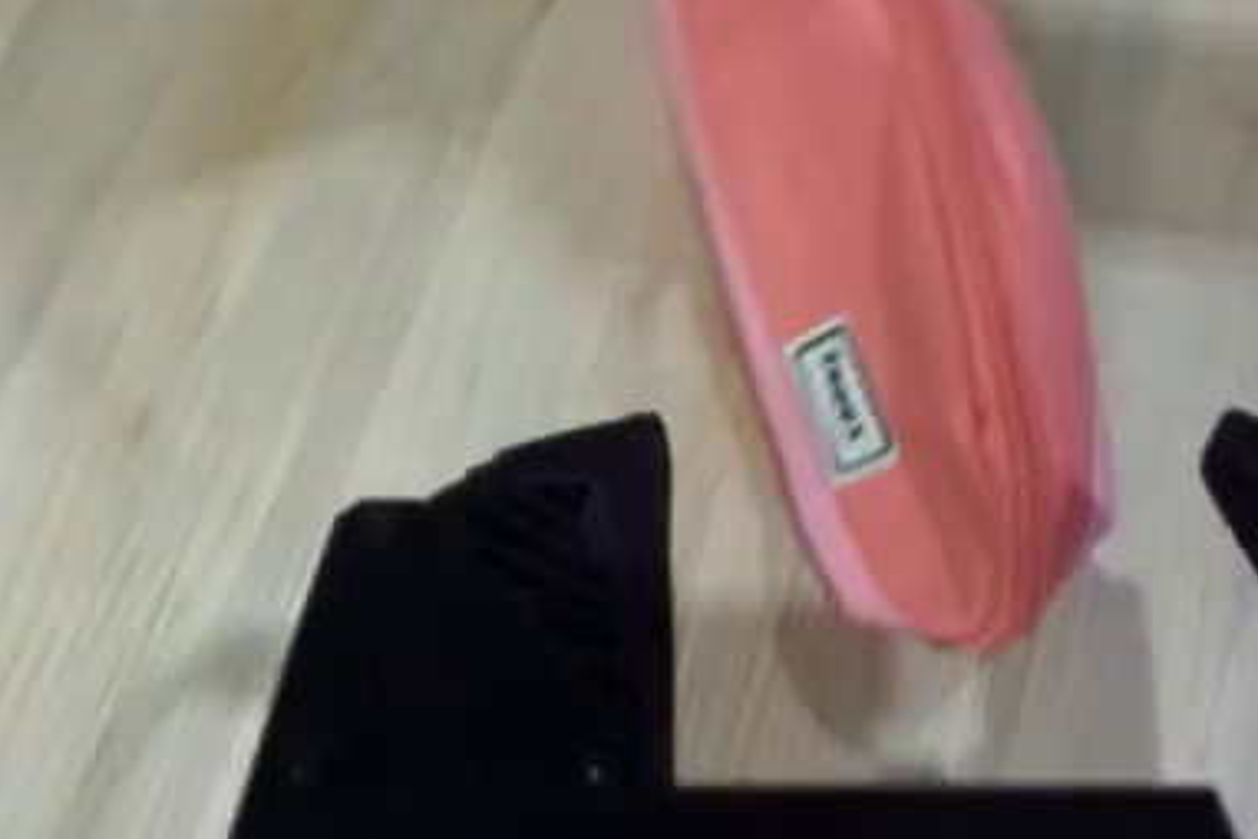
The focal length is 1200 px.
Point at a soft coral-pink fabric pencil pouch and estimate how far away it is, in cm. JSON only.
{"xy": [879, 180], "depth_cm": 26.3}
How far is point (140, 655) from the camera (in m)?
0.297
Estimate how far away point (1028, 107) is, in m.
0.271
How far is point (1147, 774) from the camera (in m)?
0.305
